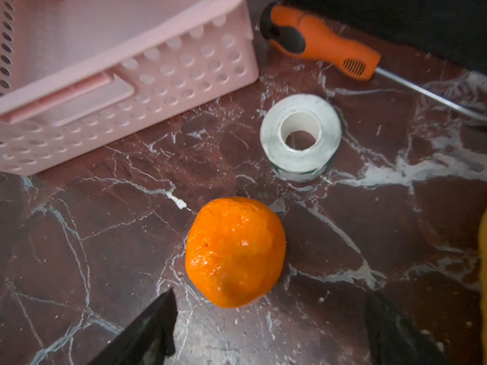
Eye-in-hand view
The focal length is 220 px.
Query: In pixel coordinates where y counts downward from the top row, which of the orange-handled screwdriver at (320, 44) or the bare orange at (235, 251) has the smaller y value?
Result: the orange-handled screwdriver
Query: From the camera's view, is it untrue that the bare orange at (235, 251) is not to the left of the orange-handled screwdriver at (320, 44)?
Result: yes
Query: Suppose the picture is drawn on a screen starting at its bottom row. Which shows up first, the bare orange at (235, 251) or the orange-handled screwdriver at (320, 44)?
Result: the bare orange
